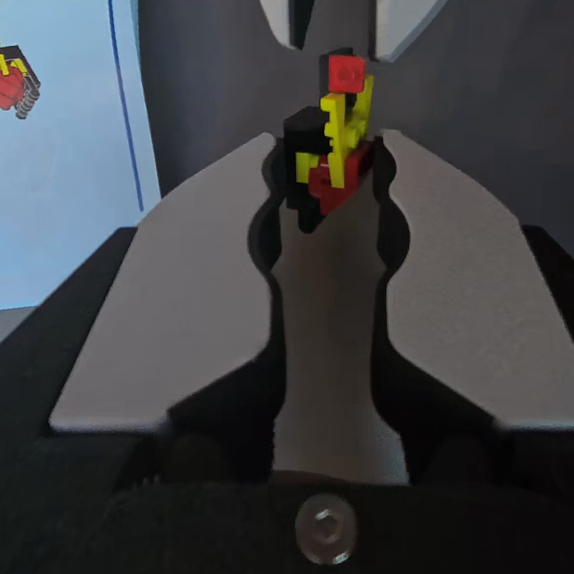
Distance of the red brick at x=345, y=73 from the lens in centimeters? Digits only.
11
The surface at x=145, y=232 is it farther from camera than the surface at x=514, y=471? Yes or no?
yes
Guess how far the surface at x=555, y=30 is from the lens. (in centimeters) Digits only.
18
Which is the more faraway one, the surface at x=196, y=322 or the surface at x=212, y=73?
surface at x=212, y=73
Of the surface at x=18, y=43 and the surface at x=224, y=16, which is a longer way from the camera?
surface at x=224, y=16
